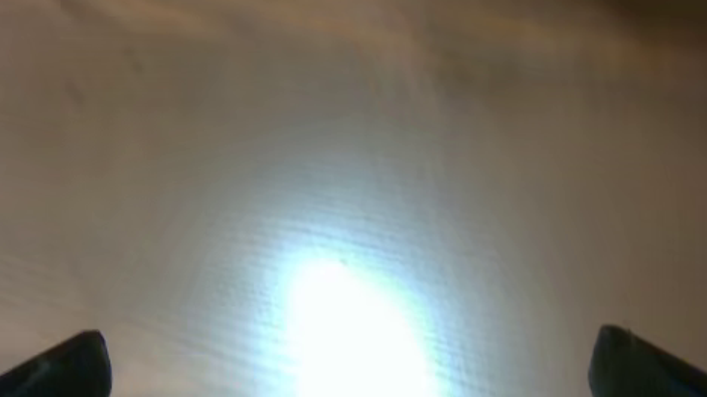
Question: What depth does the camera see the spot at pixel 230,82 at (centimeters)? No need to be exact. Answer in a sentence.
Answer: Measured from the camera, the spot at pixel 230,82 is 22 cm away.

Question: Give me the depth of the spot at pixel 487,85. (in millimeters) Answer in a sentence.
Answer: The spot at pixel 487,85 sits 193 mm from the camera.

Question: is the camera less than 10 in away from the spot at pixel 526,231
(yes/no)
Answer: yes

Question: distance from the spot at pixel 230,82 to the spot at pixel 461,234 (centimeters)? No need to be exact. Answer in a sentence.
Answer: As the crow flies, the spot at pixel 230,82 to the spot at pixel 461,234 is 12 cm.

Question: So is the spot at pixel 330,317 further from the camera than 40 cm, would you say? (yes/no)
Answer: no

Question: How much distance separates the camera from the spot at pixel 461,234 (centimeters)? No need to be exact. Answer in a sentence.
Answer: In camera coordinates, the spot at pixel 461,234 has a depth of 21 cm.

